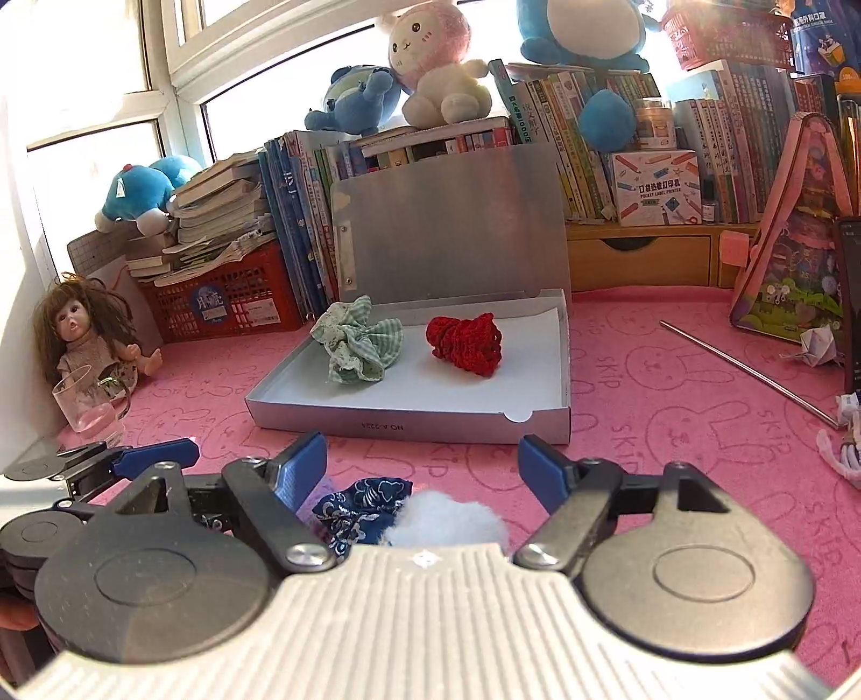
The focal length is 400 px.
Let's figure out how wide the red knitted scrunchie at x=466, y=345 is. 6.8 cm
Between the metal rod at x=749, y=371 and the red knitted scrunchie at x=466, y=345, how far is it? 27.7 cm
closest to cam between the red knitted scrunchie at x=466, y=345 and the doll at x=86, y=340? the red knitted scrunchie
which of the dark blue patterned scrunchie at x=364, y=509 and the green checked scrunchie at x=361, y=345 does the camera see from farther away the green checked scrunchie
